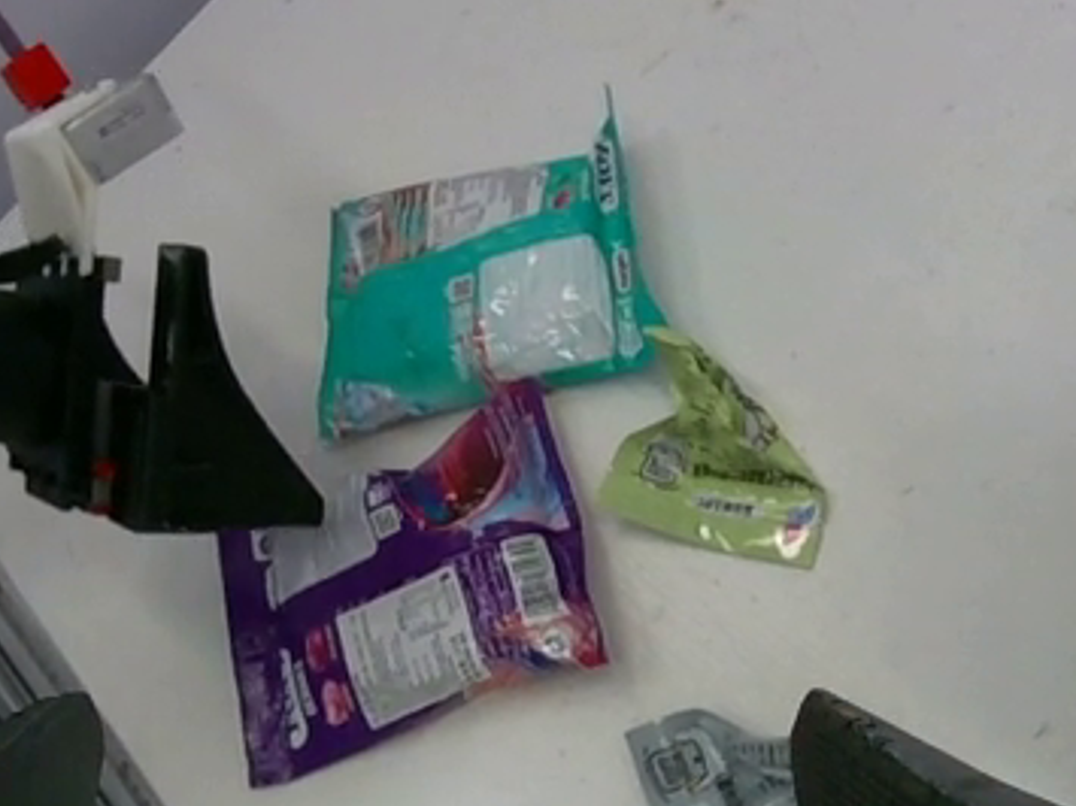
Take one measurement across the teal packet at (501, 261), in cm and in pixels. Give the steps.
True size ~ 15.2 cm
Endpoints: (328, 302), (635, 231)
Size in pixels = sqrt((635 - 328)**2 + (302 - 231)**2) = 315 px
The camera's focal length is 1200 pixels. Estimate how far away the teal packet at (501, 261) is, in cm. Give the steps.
Depth = focal length * true size / size in pixels = 1200 * 15.2 / 315 = 57.9 cm
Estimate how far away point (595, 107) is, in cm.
58.7
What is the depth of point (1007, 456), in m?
0.445
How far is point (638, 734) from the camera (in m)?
0.431
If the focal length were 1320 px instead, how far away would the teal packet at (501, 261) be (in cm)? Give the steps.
Depth = focal length * true size / size in pixels = 1320 * 15.2 / 315 = 63.7 cm
